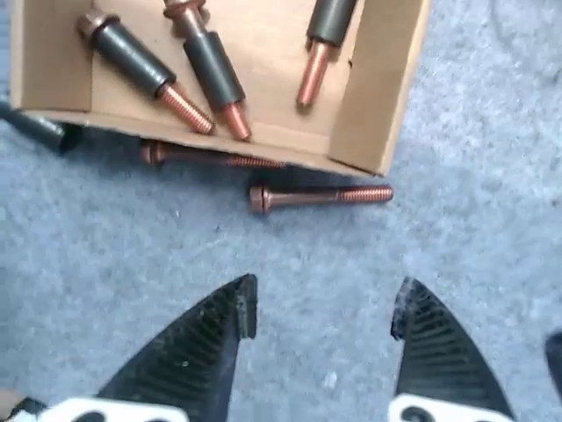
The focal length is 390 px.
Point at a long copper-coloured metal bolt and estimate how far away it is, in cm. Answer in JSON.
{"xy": [264, 198], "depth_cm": 20.0}
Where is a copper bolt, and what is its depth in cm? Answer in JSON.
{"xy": [156, 153], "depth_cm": 19.7}
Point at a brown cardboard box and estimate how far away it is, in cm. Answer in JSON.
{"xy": [63, 83], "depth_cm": 17.9}
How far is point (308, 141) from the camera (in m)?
0.205
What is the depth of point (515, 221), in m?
0.215
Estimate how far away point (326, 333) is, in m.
0.233
